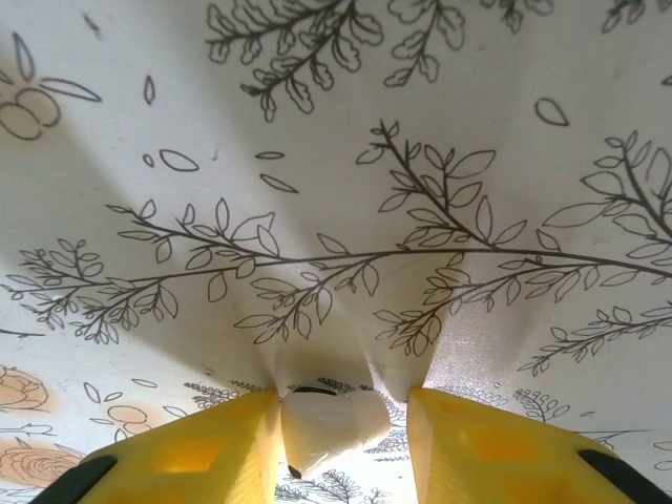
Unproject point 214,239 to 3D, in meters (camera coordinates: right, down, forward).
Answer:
(-0.020, -0.002, 0.065)

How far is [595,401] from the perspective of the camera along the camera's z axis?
9.2 centimetres

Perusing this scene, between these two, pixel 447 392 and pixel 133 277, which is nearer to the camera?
pixel 133 277

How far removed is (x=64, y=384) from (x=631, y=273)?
0.376ft

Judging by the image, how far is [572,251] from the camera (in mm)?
66

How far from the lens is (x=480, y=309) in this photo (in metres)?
0.074

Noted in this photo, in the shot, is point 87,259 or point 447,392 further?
point 447,392

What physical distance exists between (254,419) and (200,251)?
0.033 meters

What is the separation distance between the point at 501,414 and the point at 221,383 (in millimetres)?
57

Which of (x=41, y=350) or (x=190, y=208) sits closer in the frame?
(x=190, y=208)

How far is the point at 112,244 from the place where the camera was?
0.214ft

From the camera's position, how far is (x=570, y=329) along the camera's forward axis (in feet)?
0.254

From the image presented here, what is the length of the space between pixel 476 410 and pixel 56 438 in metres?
0.103

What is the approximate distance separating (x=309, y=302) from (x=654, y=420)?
9.0cm

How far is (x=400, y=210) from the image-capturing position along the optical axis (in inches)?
2.42

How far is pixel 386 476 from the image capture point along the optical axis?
11.5 cm

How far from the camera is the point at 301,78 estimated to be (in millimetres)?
50

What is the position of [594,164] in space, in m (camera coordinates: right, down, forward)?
(0.036, -0.012, 0.057)

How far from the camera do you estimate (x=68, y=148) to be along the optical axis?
55 mm

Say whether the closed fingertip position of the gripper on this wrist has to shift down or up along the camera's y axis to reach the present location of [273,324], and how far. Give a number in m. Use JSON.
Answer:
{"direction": "up", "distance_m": 0.022}

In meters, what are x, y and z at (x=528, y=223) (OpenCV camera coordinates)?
(0.029, -0.004, 0.063)

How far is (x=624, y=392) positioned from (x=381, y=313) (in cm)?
6.1

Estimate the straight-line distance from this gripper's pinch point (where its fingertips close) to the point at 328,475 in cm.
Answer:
3.5

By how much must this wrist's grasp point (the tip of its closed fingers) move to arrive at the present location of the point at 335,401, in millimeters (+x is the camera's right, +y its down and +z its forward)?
(-2, -4, -8)

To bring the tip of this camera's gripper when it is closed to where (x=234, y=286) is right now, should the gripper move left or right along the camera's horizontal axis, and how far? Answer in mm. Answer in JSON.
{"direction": "left", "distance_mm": 19}
